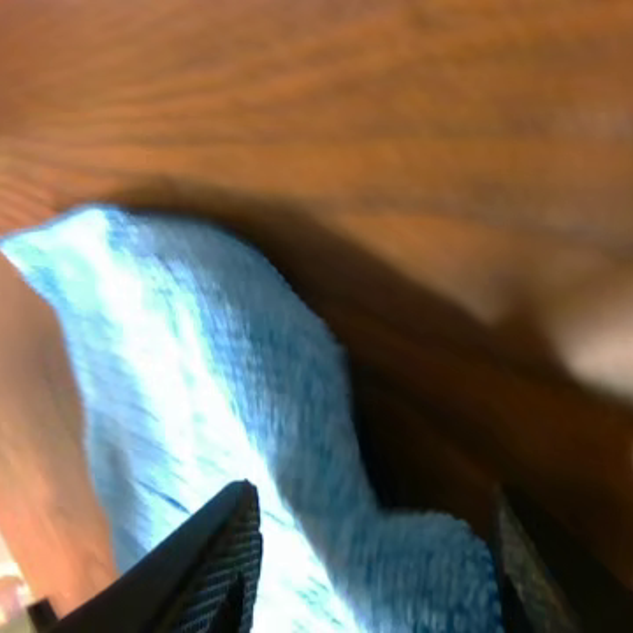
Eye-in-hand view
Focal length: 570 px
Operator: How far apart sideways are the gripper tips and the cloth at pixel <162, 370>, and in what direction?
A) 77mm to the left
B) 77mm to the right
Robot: A
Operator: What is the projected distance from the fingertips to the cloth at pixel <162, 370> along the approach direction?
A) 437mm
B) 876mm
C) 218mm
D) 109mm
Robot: D
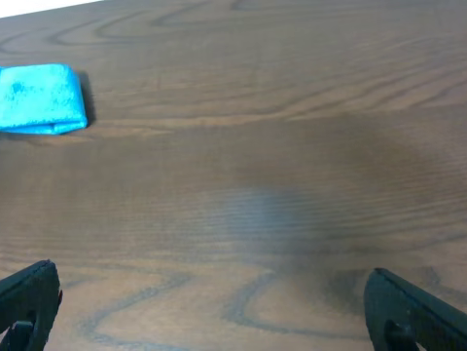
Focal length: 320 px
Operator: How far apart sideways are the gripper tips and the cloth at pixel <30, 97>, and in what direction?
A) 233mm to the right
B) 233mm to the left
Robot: B
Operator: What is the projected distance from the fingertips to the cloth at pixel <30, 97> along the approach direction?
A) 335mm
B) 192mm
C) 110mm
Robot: A
